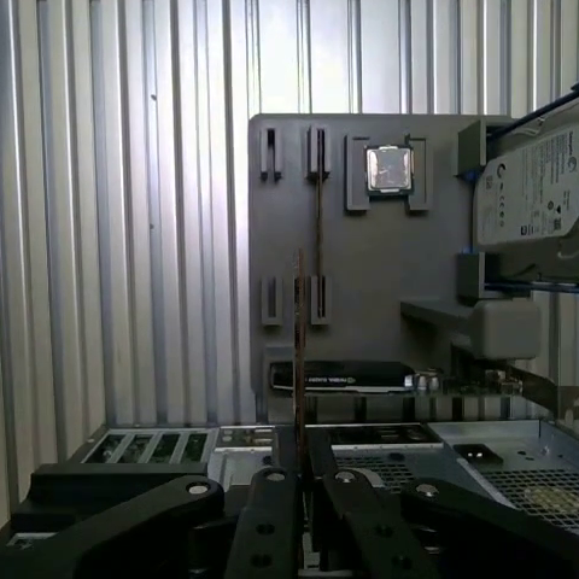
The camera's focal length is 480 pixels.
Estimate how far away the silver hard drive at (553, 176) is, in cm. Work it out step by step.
Physical span: about 9.7 cm
Opposite edges: (552, 111), (555, 282)
Apparent span = sqrt((555 - 552)^2 + (282 - 111)^2) = 171 px
Depth = focal length * physical span / apparent span = 480 * 9.7 / 171 = 27.2 cm
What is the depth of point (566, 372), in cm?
38.2
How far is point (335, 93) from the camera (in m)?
0.36
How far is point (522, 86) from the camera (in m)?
0.37
